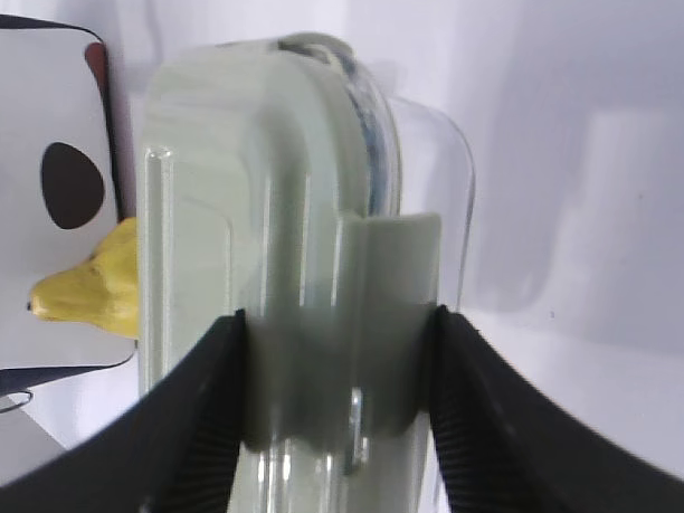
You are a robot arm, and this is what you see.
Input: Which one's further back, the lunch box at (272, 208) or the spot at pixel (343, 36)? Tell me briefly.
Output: The spot at pixel (343, 36), by depth.
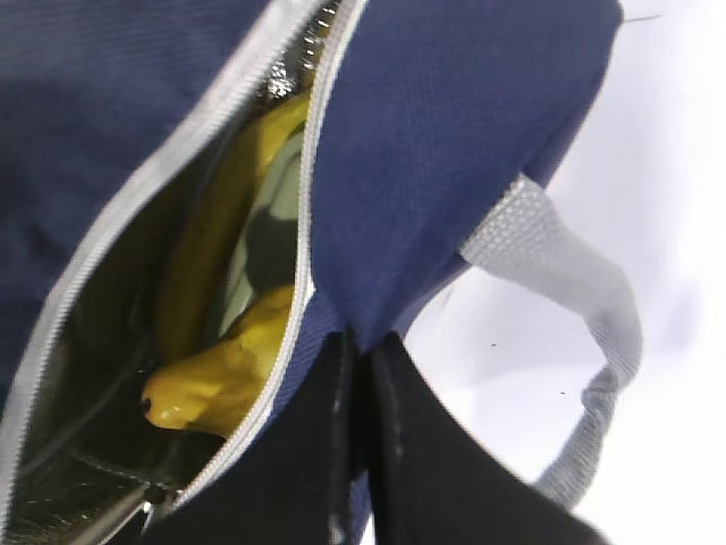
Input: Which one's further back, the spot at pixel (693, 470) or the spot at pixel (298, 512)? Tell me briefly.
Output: The spot at pixel (693, 470), by depth.
